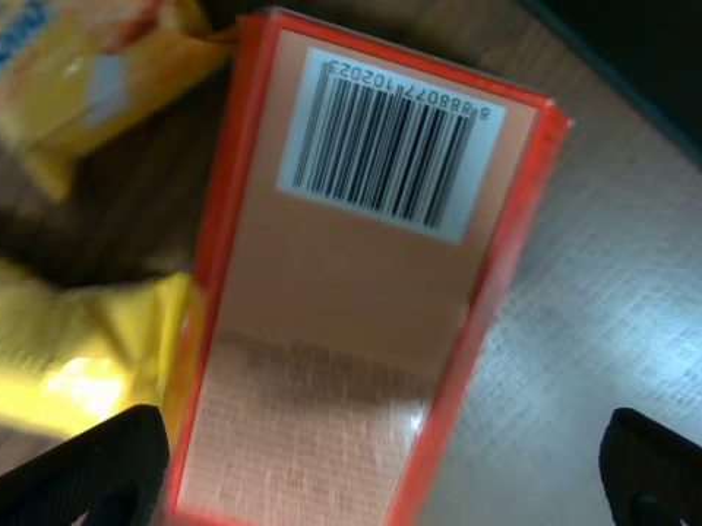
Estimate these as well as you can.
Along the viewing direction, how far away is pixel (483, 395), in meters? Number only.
0.152

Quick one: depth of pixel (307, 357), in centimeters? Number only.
10.8

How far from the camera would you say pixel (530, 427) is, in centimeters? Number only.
15.4

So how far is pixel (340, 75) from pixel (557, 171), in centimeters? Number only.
7.4

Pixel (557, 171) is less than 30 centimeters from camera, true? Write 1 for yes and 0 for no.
1

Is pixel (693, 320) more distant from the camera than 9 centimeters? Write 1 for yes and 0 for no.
1

